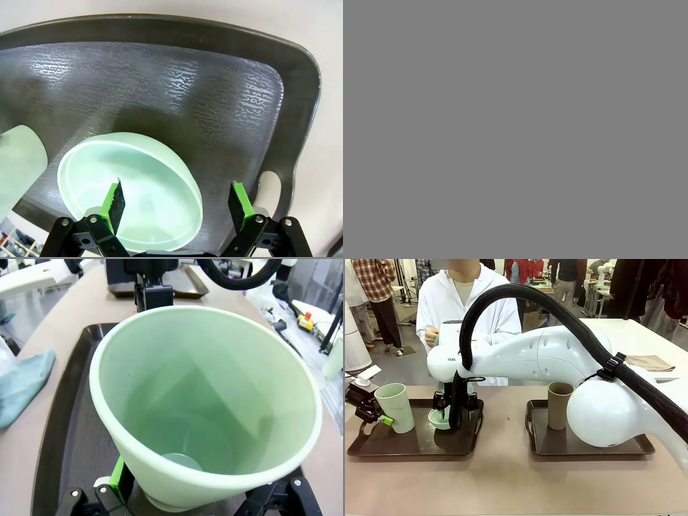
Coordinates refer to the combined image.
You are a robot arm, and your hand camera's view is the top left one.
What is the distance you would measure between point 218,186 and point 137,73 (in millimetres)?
123

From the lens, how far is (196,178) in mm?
175

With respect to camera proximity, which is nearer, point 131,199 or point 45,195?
point 131,199

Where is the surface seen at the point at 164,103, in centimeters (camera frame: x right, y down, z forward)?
(-0.6, -2.3, 15.0)

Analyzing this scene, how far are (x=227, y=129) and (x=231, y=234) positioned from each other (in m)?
0.132

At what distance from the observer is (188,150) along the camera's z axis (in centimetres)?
16.4

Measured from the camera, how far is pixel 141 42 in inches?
5.20

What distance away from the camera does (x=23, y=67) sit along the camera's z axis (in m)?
0.156

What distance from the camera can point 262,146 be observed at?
0.501 ft

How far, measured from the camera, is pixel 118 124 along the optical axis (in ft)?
0.541

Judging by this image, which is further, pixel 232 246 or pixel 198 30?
pixel 198 30

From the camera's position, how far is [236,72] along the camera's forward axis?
0.133 metres

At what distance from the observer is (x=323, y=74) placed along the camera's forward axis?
0.121 m

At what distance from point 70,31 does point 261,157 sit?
0.621 ft

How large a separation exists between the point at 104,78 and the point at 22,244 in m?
3.376

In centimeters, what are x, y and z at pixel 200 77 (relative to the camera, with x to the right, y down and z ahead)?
(2.1, -4.1, 13.9)

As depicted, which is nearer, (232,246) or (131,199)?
(232,246)
